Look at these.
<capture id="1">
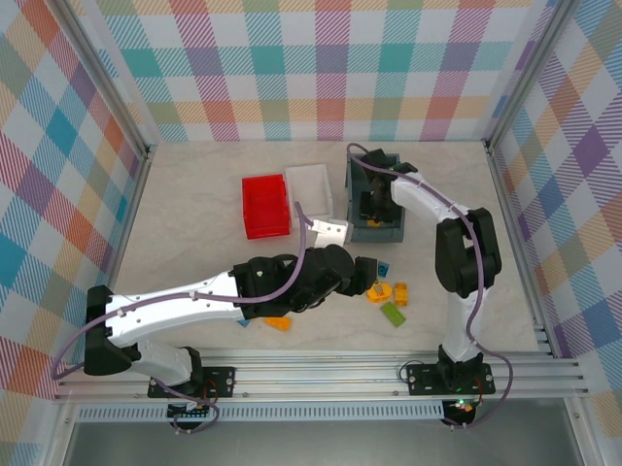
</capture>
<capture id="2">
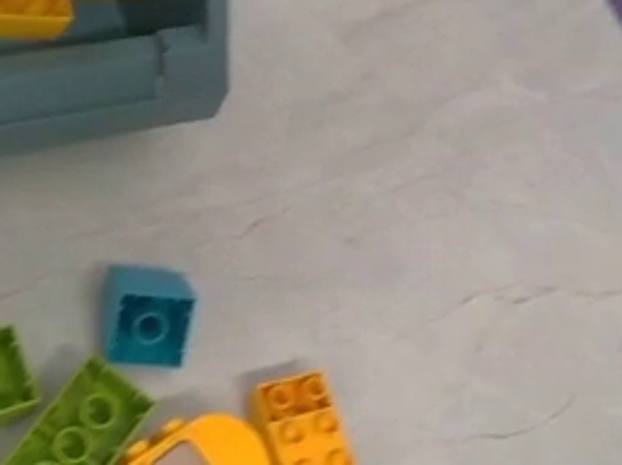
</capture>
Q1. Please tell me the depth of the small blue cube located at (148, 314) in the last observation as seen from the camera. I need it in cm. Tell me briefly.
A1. I'd say 37.2 cm.

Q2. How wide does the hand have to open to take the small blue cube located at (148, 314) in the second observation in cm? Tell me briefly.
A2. About 3.6 cm.

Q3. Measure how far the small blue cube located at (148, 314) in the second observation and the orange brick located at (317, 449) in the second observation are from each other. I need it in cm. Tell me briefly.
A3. It's about 8.6 cm.

